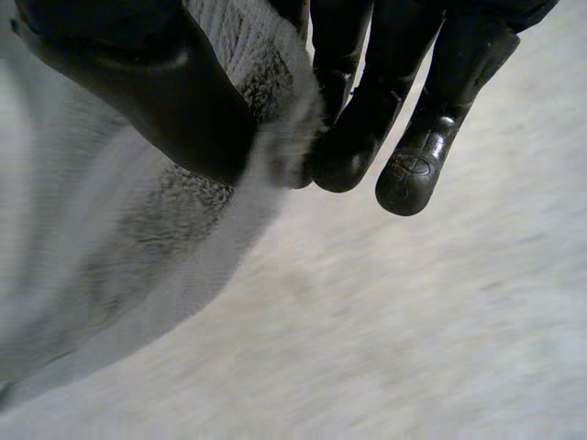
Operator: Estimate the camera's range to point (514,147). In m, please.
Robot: 0.658 m
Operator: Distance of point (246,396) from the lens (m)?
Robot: 0.485 m
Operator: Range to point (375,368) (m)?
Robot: 0.523 m
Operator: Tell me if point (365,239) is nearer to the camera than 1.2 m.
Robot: Yes
